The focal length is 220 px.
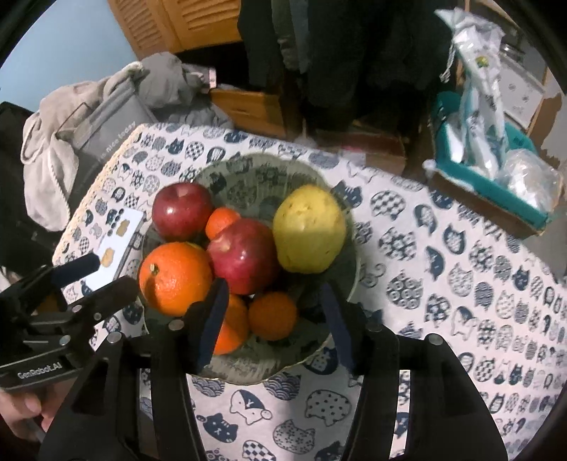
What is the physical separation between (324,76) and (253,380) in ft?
1.589

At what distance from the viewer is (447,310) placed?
0.170 meters

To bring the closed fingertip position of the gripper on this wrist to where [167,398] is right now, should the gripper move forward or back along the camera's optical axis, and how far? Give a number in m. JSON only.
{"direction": "back", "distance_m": 0.087}

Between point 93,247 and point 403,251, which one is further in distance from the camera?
point 93,247

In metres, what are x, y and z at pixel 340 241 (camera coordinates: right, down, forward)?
(0.053, 0.009, 0.170)

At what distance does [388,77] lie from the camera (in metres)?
0.350

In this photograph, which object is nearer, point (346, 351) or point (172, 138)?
point (346, 351)

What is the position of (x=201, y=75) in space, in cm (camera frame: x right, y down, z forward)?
(-26.6, -56.5, 62.3)

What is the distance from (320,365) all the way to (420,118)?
574 mm

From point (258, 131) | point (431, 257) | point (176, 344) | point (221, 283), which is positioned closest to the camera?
point (176, 344)

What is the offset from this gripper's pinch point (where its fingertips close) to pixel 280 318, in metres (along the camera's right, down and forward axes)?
(0.005, 0.039, 0.046)

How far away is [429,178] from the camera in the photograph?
0.334m

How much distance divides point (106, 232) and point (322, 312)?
0.388 m

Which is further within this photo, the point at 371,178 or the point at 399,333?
the point at 371,178

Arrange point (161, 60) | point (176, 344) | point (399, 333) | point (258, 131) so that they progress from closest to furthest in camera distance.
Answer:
point (176, 344) → point (399, 333) → point (161, 60) → point (258, 131)

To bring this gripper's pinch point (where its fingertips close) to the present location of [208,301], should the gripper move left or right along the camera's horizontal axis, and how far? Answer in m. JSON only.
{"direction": "left", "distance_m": 0.032}

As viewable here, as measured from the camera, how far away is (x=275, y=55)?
39.0 cm

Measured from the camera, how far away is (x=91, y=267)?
14.9cm

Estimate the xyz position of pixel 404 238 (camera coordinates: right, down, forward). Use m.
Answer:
(0.136, 0.009, 0.200)

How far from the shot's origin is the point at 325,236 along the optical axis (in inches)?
6.47

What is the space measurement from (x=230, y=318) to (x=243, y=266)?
0.047 m

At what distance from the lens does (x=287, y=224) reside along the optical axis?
0.171 meters

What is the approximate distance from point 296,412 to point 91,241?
43.7 centimetres

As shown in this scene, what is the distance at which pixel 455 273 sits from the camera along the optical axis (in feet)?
0.599

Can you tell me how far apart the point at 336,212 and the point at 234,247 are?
0.090 m

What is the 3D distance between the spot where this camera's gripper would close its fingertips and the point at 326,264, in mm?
60

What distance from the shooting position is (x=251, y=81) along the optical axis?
1.569ft
